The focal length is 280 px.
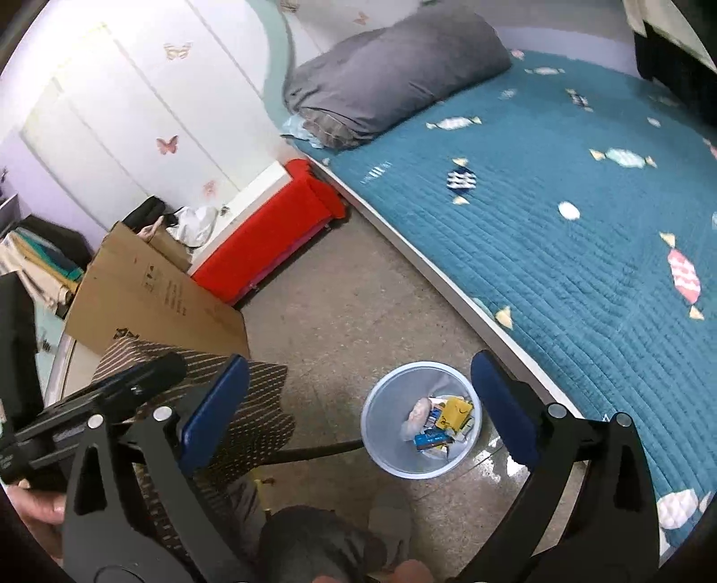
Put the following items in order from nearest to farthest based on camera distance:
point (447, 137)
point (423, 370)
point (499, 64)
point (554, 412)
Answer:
point (554, 412)
point (423, 370)
point (447, 137)
point (499, 64)

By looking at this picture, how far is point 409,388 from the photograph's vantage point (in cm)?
61.8

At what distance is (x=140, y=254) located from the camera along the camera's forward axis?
85.7 centimetres

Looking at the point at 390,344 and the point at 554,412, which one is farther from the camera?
the point at 390,344

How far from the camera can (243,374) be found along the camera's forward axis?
99 mm

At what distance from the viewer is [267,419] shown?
14.91 inches

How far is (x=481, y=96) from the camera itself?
0.725m

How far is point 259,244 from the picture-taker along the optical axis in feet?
4.021

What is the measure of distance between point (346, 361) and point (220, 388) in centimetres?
90.1

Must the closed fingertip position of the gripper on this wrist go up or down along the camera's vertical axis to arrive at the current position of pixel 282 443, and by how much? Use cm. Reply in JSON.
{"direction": "down", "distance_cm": 24.7}

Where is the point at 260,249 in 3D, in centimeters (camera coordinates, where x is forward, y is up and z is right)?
(124.6, 13.2, -47.0)

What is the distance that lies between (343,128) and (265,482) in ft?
4.184

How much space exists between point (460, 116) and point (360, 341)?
820 mm

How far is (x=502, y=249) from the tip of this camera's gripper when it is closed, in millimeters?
371

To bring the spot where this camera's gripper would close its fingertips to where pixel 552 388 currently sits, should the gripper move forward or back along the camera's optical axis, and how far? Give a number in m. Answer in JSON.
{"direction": "forward", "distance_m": 0.151}

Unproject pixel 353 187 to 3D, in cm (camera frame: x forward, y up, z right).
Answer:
(75.9, 25.3, -1.8)

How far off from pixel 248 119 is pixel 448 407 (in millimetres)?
1496

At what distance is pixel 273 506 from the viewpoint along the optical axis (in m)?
0.702

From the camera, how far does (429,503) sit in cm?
54.4

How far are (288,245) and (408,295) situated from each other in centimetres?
65.4

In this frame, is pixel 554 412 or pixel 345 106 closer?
pixel 554 412

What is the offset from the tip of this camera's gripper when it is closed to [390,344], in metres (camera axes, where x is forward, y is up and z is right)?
(0.771, -0.187, 0.102)

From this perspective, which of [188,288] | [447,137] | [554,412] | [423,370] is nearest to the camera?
[554,412]

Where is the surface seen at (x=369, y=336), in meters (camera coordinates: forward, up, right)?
(0.957, -0.208, 0.033)

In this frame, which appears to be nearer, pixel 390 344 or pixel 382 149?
pixel 382 149

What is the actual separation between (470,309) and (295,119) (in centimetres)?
119.0

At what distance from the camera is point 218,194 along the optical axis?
4.362 ft
